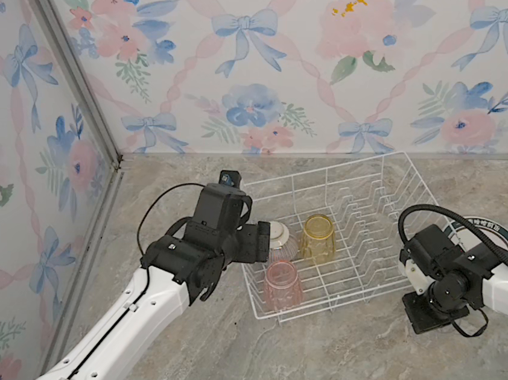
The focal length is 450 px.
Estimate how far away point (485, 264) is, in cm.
60.4
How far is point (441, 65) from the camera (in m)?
1.056
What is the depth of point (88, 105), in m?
1.096
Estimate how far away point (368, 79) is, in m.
1.079
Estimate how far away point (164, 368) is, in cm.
87.3
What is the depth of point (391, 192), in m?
1.138
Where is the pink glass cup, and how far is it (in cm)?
(283, 289), 87.1 cm
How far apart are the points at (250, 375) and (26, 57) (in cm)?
75.9
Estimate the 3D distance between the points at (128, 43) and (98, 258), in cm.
49.5
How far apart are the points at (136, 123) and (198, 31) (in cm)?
33.3
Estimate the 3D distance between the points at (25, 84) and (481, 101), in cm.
102.3
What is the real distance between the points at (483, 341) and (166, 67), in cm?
91.7
